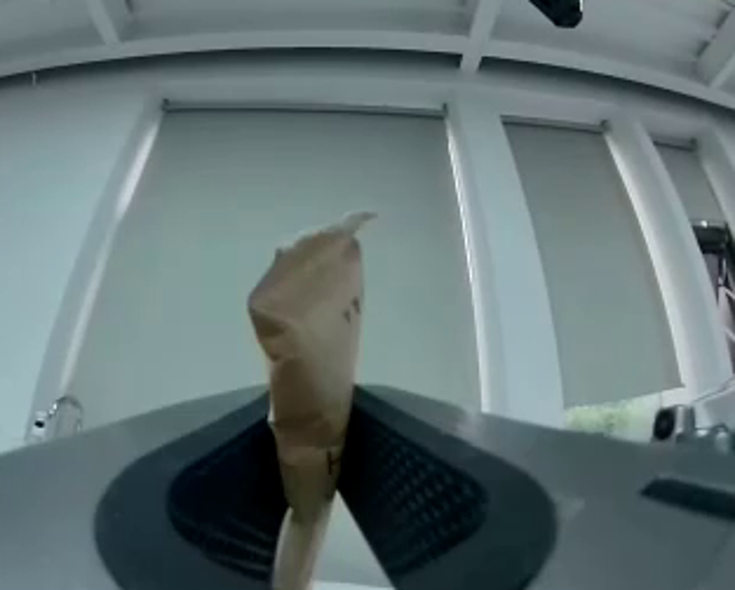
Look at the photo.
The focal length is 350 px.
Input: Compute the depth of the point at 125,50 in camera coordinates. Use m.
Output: Somewhere near 1.30 m.
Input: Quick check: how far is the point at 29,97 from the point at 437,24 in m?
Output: Best guess: 2.48 m.
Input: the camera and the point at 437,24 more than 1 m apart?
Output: Yep
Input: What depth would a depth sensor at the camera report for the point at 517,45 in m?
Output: The point at 517,45 sits about 1.54 m away.
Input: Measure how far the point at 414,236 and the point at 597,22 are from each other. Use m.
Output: Approximately 1.59 m.
